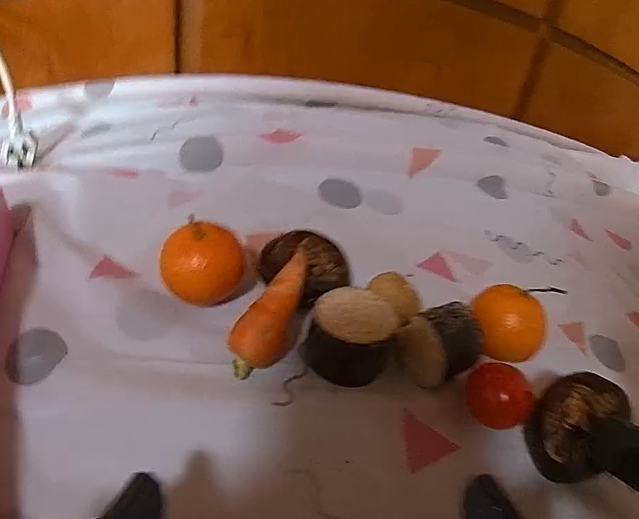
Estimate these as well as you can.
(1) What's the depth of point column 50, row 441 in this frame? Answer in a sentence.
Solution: Point column 50, row 441 has a depth from the camera of 12.2 cm.
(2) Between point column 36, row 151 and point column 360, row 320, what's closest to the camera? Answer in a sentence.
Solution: Of point column 36, row 151 and point column 360, row 320, the camera is closer to point column 360, row 320.
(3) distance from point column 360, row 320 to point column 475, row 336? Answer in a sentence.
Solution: In the real scene, point column 360, row 320 and point column 475, row 336 are separated by 4.9 cm, point to point.
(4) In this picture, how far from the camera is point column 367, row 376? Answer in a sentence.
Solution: From the viewpoint of this photo, point column 367, row 376 is 16.8 cm away.
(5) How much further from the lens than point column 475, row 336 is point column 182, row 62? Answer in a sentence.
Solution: How much farther point column 182, row 62 is than point column 475, row 336 from the camera: 22.7 cm.
